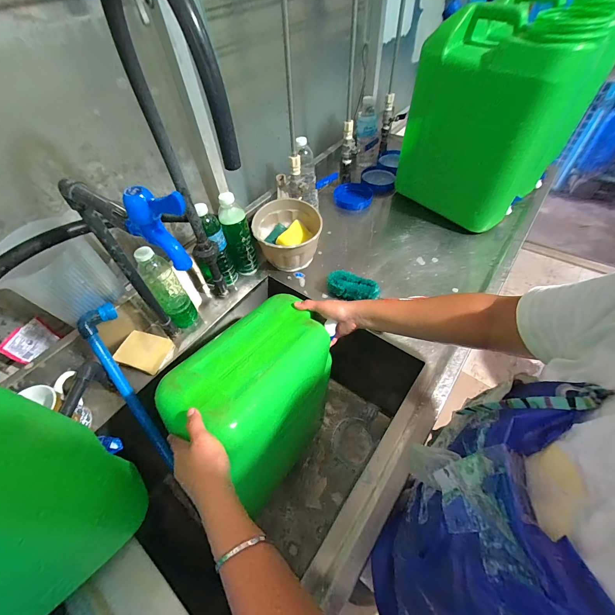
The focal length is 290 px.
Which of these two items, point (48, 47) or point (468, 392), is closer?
point (48, 47)

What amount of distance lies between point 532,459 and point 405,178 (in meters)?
0.84

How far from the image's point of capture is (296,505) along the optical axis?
2.436 ft

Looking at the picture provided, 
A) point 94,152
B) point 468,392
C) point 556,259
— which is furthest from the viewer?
point 556,259

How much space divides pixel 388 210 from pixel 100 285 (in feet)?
2.50

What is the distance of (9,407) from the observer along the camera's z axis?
0.28 metres

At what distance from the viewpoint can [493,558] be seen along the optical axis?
202 millimetres

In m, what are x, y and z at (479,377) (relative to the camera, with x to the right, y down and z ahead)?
(0.825, 0.337, 1.439)

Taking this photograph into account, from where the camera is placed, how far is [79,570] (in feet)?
1.21

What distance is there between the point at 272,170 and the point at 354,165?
12.69 inches

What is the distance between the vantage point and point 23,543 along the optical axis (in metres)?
0.28

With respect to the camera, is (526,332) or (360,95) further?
(360,95)

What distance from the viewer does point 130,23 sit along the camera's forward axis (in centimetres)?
51.2

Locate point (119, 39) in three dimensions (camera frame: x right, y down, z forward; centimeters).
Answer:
(-22.3, -31.8, 34.1)

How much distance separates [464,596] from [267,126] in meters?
0.95

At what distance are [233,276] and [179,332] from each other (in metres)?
0.19

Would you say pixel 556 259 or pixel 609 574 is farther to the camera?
pixel 556 259

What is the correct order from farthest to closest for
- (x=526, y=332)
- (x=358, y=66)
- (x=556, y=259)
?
(x=556, y=259)
(x=358, y=66)
(x=526, y=332)

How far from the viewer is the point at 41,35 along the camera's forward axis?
442 millimetres

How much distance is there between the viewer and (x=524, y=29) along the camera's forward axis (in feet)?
1.90

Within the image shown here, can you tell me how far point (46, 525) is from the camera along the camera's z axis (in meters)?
0.29

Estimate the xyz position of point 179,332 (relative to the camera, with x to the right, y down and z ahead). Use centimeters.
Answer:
(-29.1, 5.7, 65.6)

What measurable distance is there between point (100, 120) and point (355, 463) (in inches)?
37.72
